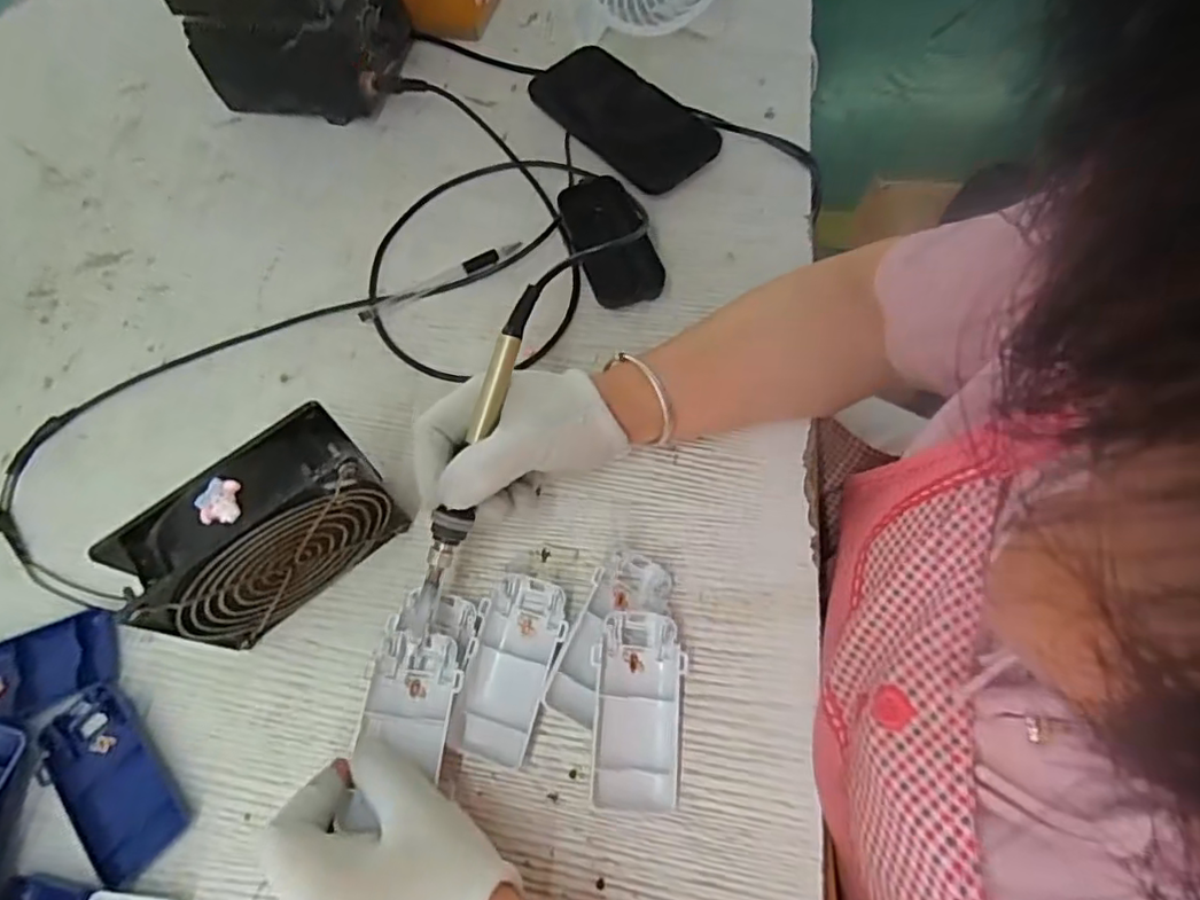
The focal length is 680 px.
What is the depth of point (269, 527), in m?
0.336
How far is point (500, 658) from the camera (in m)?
0.368
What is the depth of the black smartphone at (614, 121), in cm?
56.5
